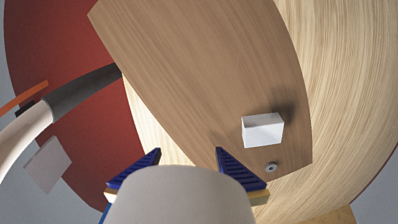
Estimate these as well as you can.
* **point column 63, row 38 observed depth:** 79 centimeters
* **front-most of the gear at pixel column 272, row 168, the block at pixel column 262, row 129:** the block
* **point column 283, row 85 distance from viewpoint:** 19 centimeters
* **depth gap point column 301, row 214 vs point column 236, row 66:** 25 centimeters
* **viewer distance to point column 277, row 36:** 16 centimeters
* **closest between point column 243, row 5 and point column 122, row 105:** point column 243, row 5
